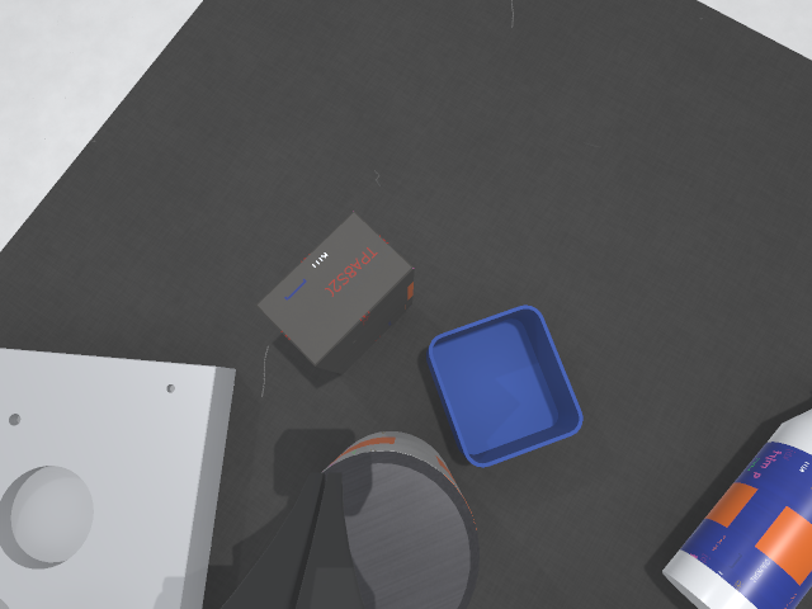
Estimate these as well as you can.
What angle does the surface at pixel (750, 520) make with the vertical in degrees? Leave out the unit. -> 36
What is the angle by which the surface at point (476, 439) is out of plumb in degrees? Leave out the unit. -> 90
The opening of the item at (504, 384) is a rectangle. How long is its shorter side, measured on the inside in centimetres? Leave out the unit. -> 6
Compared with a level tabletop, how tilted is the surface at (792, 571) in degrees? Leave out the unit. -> 5
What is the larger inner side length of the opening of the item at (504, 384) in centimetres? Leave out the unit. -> 7
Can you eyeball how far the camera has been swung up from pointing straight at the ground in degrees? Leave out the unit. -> 10
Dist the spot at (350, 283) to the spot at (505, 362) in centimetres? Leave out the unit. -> 13
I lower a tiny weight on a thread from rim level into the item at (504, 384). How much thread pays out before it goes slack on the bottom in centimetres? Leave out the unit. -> 4
